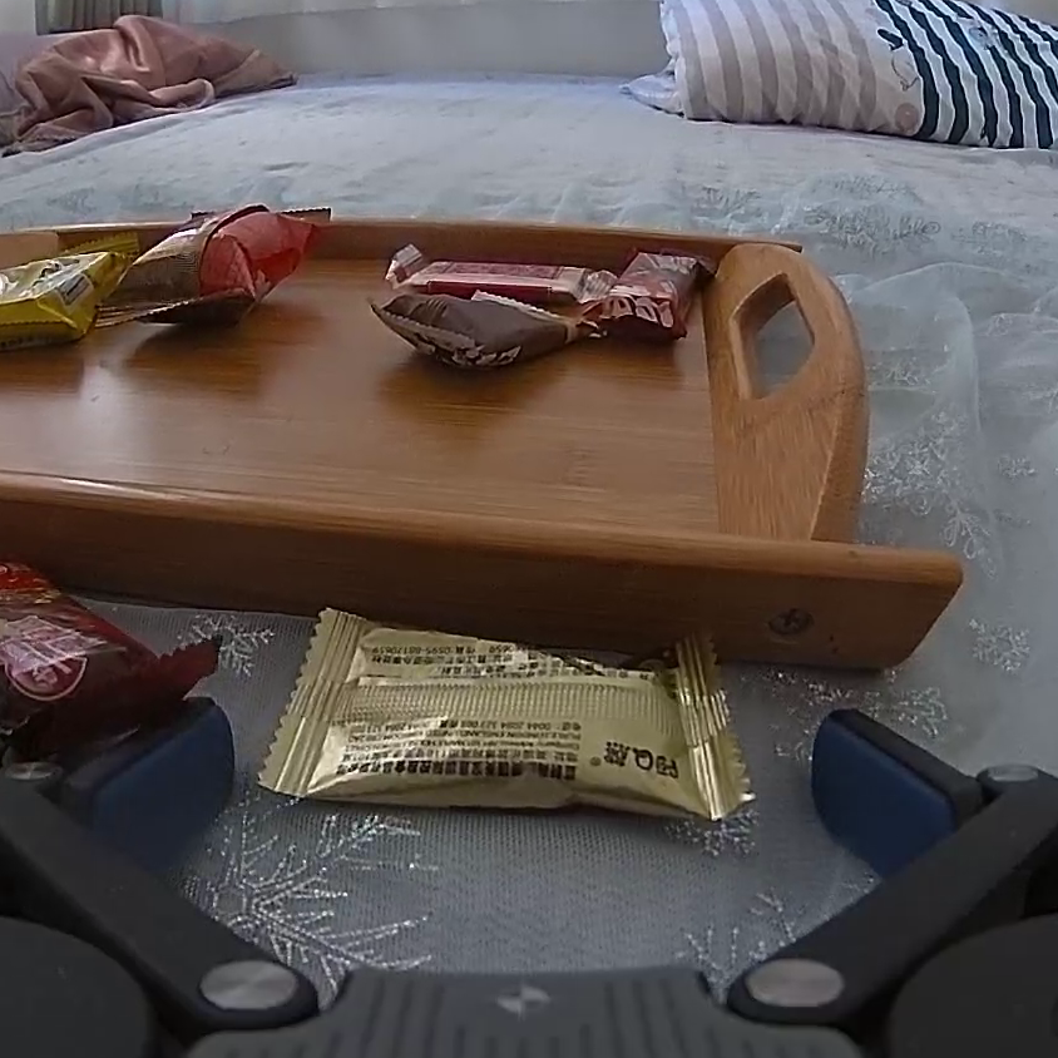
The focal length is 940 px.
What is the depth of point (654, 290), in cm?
31.3
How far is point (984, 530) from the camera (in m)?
0.206
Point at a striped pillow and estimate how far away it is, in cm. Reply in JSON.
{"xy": [939, 64], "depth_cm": 107.7}
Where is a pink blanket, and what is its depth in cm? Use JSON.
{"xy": [124, 83], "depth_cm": 106.8}
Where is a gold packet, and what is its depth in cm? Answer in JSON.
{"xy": [519, 728], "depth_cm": 14.2}
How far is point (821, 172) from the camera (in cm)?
77.1
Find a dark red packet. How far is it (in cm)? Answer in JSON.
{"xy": [49, 653], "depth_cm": 12.9}
